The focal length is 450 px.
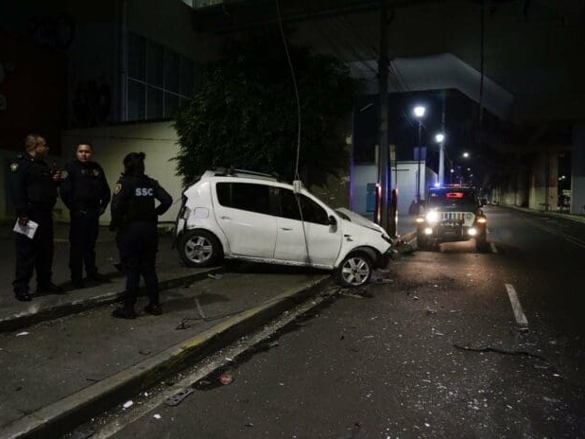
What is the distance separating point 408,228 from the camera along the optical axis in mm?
19729

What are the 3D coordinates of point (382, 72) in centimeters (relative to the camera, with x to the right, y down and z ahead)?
(261, -429, 1328)

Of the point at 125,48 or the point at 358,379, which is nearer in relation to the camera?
the point at 358,379

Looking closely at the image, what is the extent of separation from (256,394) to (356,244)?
4380 mm

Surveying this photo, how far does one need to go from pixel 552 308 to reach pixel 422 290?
73.3 inches

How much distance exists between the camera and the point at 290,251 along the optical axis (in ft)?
25.3

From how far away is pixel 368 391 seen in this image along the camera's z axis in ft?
12.1

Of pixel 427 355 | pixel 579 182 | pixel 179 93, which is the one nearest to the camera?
pixel 427 355

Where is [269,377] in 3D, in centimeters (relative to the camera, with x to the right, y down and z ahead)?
(-20, 138, 394)

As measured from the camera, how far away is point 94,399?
3.20m

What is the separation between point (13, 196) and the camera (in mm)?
5160

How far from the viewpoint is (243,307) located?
588 centimetres

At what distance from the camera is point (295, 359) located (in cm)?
439

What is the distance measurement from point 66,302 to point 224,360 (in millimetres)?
2280

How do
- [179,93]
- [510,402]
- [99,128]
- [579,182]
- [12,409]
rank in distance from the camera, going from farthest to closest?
1. [579,182]
2. [179,93]
3. [99,128]
4. [510,402]
5. [12,409]

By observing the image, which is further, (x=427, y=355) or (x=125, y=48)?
(x=125, y=48)

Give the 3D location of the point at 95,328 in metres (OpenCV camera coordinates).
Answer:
(-2.11, 1.17, 4.79)

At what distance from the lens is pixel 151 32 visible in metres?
18.8

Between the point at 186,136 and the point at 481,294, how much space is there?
32.9ft

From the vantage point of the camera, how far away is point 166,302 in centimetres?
604

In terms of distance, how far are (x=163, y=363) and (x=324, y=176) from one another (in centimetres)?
1211

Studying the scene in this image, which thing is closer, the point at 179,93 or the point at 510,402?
the point at 510,402

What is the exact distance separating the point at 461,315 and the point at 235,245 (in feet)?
12.5
